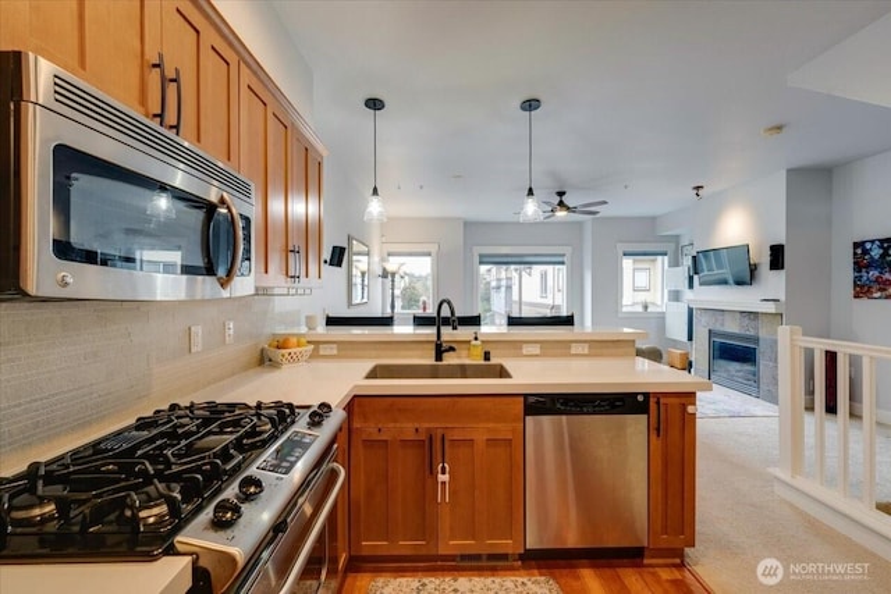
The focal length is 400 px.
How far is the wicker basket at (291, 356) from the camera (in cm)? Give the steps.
Opposite edges: (262, 356), (311, 354)
Real span ≈ 27.9 cm
Apparent span = √((311 - 262)² + (356 - 354)²) = 49 px
Distance from the camera = focal length × real span / apparent span = 400 × 27.9 / 49 = 227.8 cm
